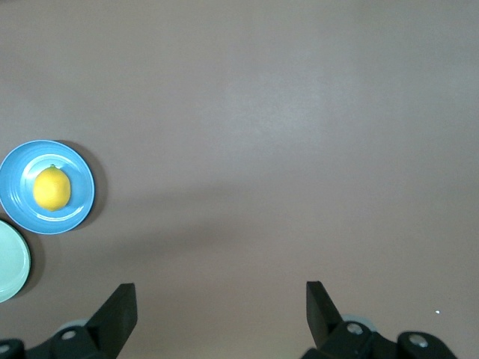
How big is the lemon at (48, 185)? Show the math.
Actual span ≈ 7.4 cm
Edge pixels: (38, 175), (66, 203)
Apparent span = √((66 − 38)² + (203 − 175)²) = 40 px
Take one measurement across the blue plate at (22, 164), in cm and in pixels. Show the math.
Actual span ≈ 19.5 cm
Edge pixels: (47, 140), (47, 233)
Apparent span = 233 − 140 = 93 px
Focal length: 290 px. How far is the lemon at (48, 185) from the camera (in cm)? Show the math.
Distance from the camera = focal length × actual span ÷ apparent span = 290 × 7.4 ÷ 40 = 53.6 cm
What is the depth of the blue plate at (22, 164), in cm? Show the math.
Distance from the camera = focal length × actual span ÷ apparent span = 290 × 19.5 ÷ 93 = 60.8 cm
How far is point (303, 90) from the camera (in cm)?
60.5
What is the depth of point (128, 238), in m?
0.634
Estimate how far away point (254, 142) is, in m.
0.615
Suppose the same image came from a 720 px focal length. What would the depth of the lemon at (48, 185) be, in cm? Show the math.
Distance from the camera = focal length × actual span ÷ apparent span = 720 × 7.4 ÷ 40 = 133.2 cm
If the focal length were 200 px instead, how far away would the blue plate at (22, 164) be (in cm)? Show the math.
Distance from the camera = focal length × actual span ÷ apparent span = 200 × 19.5 ÷ 93 = 41.9 cm
